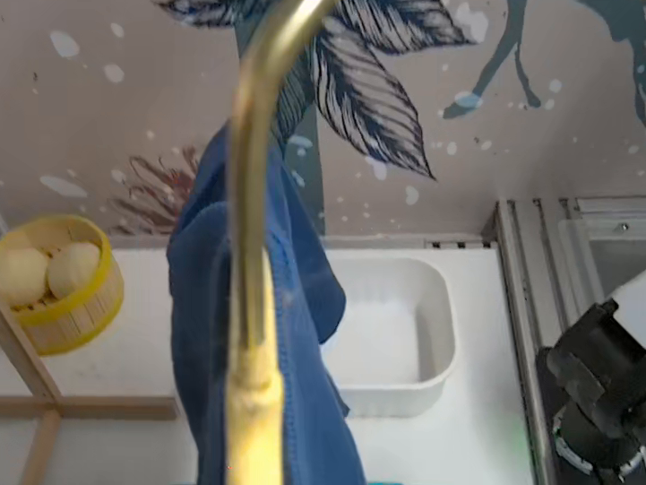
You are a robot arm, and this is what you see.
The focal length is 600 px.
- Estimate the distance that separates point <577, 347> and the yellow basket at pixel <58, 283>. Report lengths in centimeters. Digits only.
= 53.6
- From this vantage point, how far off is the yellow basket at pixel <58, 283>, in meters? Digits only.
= 0.673
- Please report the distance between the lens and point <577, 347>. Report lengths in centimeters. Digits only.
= 47.9
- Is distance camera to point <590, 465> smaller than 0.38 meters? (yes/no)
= no
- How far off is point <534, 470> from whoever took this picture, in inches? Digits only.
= 22.1
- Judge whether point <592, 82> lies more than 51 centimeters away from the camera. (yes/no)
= yes
